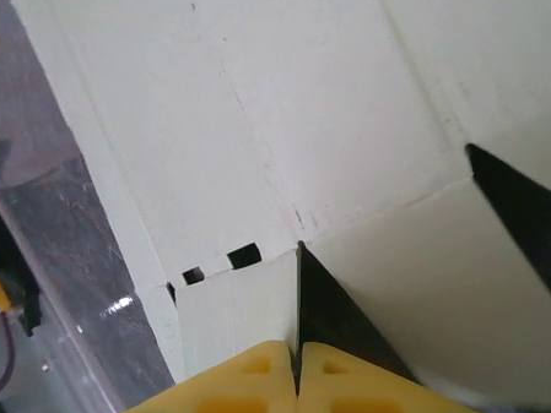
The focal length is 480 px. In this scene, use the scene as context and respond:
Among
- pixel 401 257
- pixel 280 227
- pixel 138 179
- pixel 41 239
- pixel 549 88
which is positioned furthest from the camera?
pixel 41 239

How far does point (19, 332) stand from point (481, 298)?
487 mm

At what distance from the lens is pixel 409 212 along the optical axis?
0.09 meters

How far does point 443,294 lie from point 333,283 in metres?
0.03

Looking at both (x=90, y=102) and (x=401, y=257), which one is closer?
(x=401, y=257)

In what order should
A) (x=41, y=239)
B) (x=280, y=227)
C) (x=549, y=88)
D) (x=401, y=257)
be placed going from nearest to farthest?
(x=549, y=88) < (x=401, y=257) < (x=280, y=227) < (x=41, y=239)

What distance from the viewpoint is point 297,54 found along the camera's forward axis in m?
0.10

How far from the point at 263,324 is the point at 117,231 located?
0.312 ft

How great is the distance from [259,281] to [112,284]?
0.14m

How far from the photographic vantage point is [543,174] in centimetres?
6.8

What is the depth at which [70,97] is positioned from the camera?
189mm

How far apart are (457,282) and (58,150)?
0.22 meters

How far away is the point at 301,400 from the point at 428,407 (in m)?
0.02

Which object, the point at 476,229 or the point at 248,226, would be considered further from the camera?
the point at 248,226

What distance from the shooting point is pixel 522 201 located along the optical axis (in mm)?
73

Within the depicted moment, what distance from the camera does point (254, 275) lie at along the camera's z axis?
0.12 meters

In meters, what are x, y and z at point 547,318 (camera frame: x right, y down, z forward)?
(0.043, 0.018, 0.073)

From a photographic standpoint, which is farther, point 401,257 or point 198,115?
point 198,115

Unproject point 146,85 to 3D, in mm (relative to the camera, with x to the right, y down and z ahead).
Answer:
(-38, -36, 143)

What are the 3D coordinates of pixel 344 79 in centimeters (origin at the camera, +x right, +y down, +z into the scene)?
(1.3, -2.4, 9.0)

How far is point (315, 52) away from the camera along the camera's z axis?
0.09m

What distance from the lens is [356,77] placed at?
88 millimetres

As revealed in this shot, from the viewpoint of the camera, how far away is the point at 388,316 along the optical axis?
0.10 metres
